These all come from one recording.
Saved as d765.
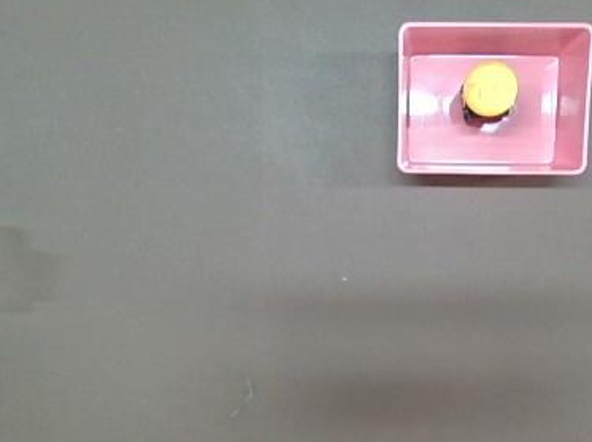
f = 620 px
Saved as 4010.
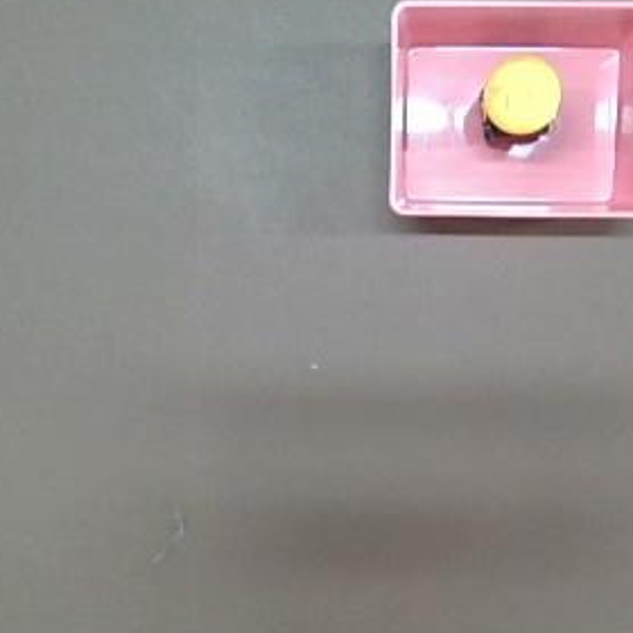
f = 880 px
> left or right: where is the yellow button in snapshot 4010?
right
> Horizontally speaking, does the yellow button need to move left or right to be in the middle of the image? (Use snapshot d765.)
left
